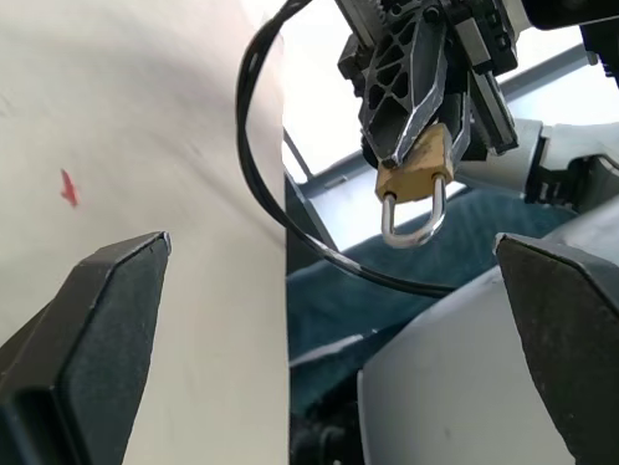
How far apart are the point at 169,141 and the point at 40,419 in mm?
245

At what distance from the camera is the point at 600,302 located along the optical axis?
74mm

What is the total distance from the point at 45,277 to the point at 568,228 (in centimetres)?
29.1

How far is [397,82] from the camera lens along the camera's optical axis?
15.6 centimetres

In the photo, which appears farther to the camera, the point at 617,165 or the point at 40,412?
the point at 617,165

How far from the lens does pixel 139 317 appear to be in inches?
3.37

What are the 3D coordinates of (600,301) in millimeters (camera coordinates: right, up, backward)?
(43, -10, -74)

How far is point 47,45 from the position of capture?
22.2 centimetres

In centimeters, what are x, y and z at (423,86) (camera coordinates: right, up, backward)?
(3.5, 4.6, -15.3)

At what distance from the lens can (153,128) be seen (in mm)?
275

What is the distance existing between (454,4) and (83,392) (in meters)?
0.176

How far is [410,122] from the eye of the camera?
146 millimetres

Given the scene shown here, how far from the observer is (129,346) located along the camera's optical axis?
3.16 inches

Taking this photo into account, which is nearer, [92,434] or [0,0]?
[92,434]

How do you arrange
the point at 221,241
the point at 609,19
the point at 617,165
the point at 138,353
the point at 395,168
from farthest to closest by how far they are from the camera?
the point at 617,165 → the point at 221,241 → the point at 609,19 → the point at 395,168 → the point at 138,353

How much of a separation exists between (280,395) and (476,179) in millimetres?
250

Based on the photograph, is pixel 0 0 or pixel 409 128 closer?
pixel 409 128

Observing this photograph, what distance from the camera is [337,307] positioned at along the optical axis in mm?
861

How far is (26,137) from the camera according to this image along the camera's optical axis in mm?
184

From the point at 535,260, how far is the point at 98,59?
245 millimetres

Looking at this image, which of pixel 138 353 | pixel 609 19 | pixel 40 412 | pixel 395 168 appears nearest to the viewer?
pixel 40 412

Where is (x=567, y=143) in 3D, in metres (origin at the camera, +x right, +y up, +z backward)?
(0.200, 0.069, -0.384)

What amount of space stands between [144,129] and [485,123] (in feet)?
0.574
